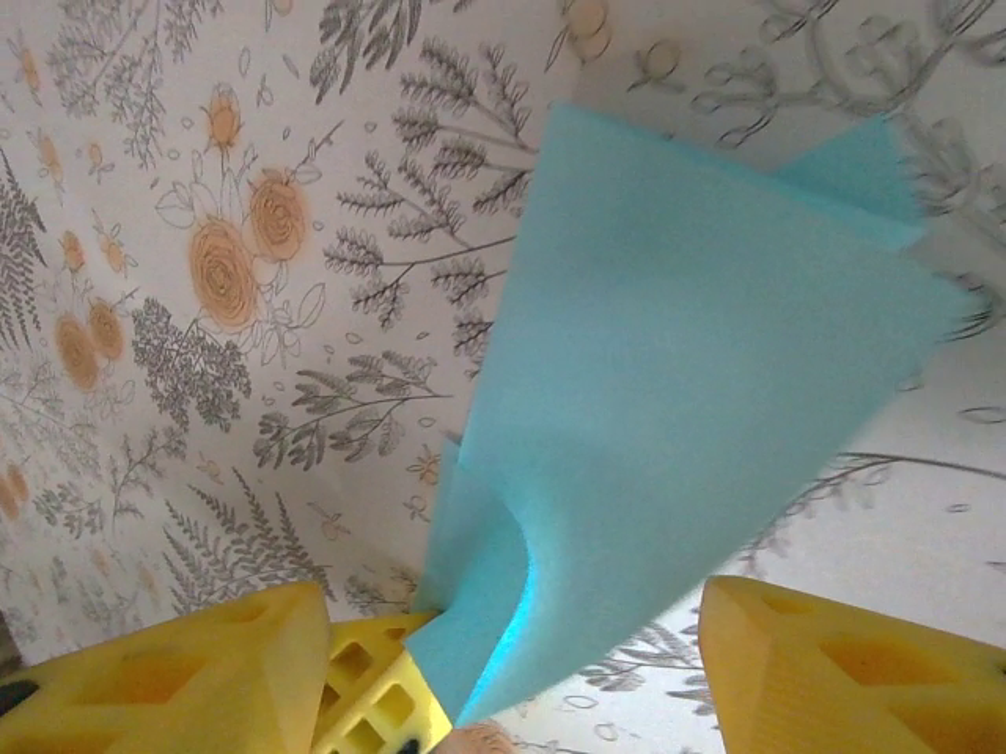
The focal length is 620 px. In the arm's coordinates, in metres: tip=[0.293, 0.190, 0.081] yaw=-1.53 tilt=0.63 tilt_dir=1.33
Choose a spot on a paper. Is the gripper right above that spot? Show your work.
Paper: pixel (692, 393)
Where the gripper would land: (672, 460)
Gap right in the picture ≈ 0.004 m
Gap up in the picture ≈ 0.017 m
Picture right, in the arm's axes = (cos(yaw), sin(yaw)) = (cos(-1.53), sin(-1.53)) = (0.041, -0.999)
Picture up, in the arm's axes = (-sin(yaw), cos(yaw)) = (0.999, 0.041)
Move = gap right * picture right + gap up * picture up = 0.004 * (0.041, -0.999) + 0.017 * (0.999, 0.041) = (0.017, -0.003) m
New position = tip + move = (0.293, 0.190) + (0.017, -0.003) = (0.310, 0.187) m
Length of the move = sqrt(0.017^2 + (-0.003)^2) = 0.017 m
Lined up (within 0.02 m)? 0.017 < 0.02, so yes
